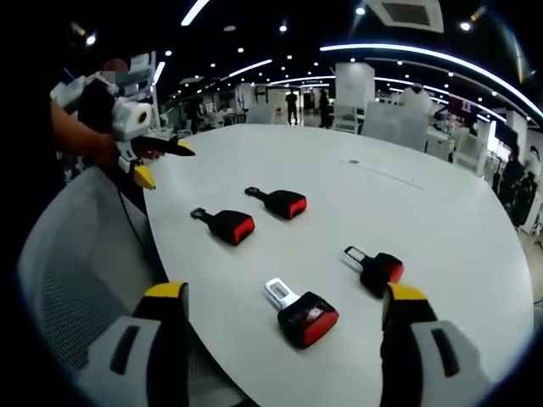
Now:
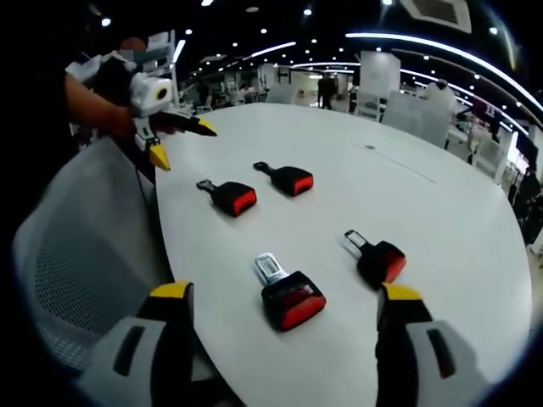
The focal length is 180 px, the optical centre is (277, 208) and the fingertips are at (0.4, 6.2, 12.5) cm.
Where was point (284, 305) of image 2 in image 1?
[302, 325]
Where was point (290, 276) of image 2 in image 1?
[302, 298]
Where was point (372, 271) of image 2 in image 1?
[375, 282]
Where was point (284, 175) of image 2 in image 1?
[278, 199]
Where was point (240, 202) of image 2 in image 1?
[239, 230]
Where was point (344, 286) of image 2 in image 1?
[350, 299]
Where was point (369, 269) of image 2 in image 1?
[371, 280]
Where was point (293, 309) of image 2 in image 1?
[310, 327]
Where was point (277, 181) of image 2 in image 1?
[271, 206]
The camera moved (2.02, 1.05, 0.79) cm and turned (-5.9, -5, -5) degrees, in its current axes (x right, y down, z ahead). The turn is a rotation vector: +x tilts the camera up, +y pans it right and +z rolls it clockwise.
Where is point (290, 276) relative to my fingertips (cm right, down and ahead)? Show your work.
Match in image 1: (302, 298)
Lens distortion: small
Without the rotation = (302, 298) rotated by (5.9, 5, 5) degrees = (310, 279)
Parallax in x = 310 − 290 = 20 px
Pixels from centre = 310 − 277 = 33 px
Depth = (focal length × move right − pixels from centre × move ahead) / parallax = (180 × 2.02 − 33 × 0.79) / 20 = (363.6 − 26.07) / 20 = 337.53 / 20 = 16.9 cm
Right of the camera ≈ 1.3 cm
Down from the camera ≈ 6.8 cm
From the fingertips = (right, down, depth) − fingertips = (1.3, 6.8, 16.9) − (0.4, 6.2, 12.5) = (0.9, 0.6, 4.4) cm
Would the fingertips close on that exact spot? no
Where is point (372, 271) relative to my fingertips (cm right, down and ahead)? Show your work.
Match in image 1: (375, 282)
Lens distortion: too large to triangulate
Depth by eye ≈ 16.6 cm
Right of the camera ≈ 10.3 cm
Down from the camera ≈ 6.9 cm
From the fingertips = (right, down, depth) − fingertips = (10.3, 6.9, 16.6) − (0.4, 6.2, 12.5) = (9.9, 0.7, 4.1) cm
Would the fingertips close on that exact spot? no
